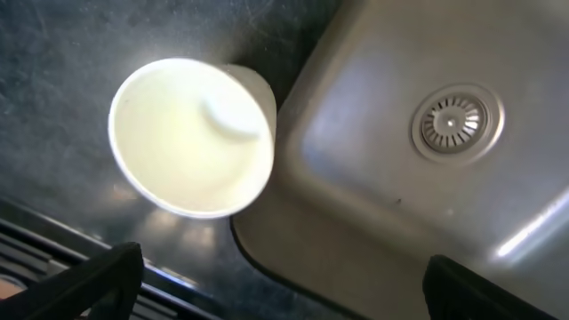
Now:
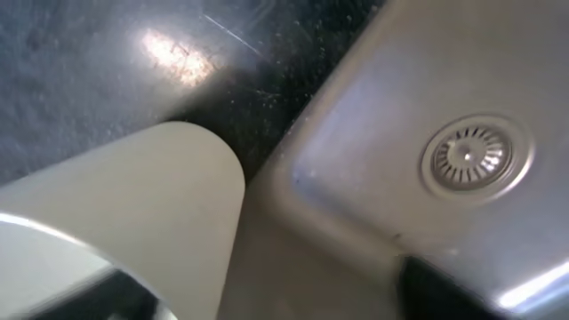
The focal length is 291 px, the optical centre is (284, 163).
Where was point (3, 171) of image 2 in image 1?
[99, 118]
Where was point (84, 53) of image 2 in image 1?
[166, 17]
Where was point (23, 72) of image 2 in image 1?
[123, 38]
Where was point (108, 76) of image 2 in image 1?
[181, 31]
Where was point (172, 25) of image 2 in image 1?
out of view
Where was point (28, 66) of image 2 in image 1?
[127, 33]
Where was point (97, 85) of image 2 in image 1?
[172, 40]
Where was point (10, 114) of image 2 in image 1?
[110, 71]
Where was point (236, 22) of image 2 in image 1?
out of view
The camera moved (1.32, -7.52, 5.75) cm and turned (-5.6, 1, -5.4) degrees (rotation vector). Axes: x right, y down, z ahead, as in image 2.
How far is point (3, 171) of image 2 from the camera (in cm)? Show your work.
Match in image 1: (99, 118)
Lens distortion: small
Without the rotation = (99, 118) rotated by (5.6, -1, 5.4) degrees = (94, 69)
Shift in y = 69 - 171 = -102 px
Pixels from centre = 69 - 163 = -94 px
Depth = (focal length * move down - pixels from centre * move ahead) / shift = (291 * (-7.52) - (-94) * 5.75) / (-102) = (-2188.32 - (-540.5)) / (-102) = -1647.82 / (-102) = 16.2 cm
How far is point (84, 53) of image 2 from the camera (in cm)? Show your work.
Match in image 1: (166, 17)
Lens distortion: small
Without the rotation = (166, 17) rotated by (5.6, -1, 5.4) degrees = (170, -33)
Shift in x = 170 - 84 = 86 px
Pixels from centre = 170 - 284 = -114 px
Depth = (focal length * move right - pixels from centre * move ahead) / shift = (291 * 1.32 - (-114) * 5.75) / 86 = (384.12 - (-655.5)) / 86 = 1039.62 / 86 = 12.1 cm
